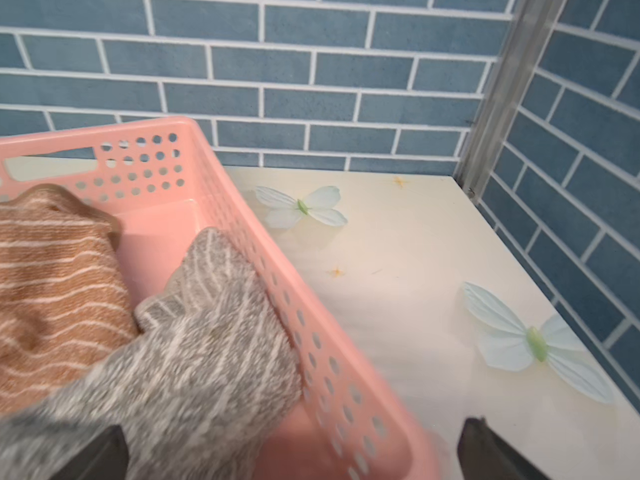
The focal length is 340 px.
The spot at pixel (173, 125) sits 310 millimetres from the camera.
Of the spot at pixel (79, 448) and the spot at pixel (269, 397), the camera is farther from the spot at pixel (269, 397).
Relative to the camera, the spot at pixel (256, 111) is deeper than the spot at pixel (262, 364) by 266 millimetres.
